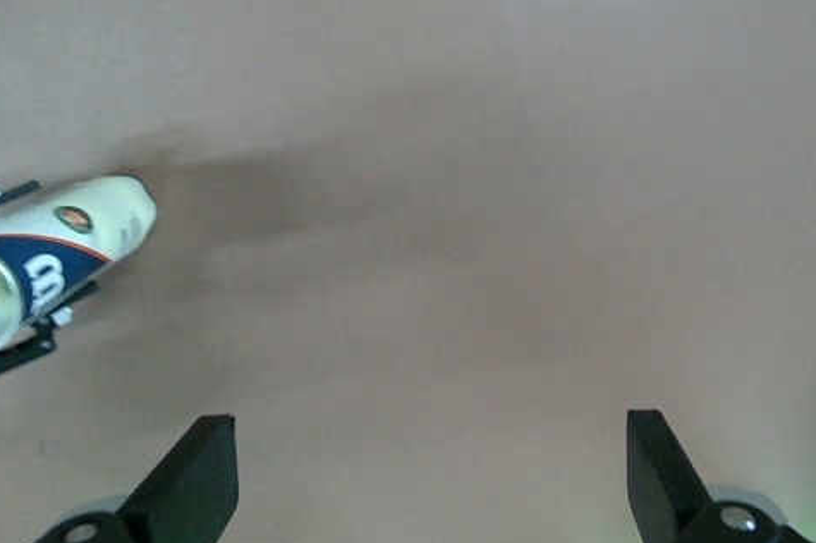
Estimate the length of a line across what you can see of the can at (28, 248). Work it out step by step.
Actual size ≈ 7.3 cm
Edge pixels: (13, 212), (54, 307)
Apparent size = √((54 - 13)² + (307 - 212)²) = 103 px
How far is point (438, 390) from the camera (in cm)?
65.8
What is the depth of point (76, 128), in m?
0.60
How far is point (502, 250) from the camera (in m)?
0.61
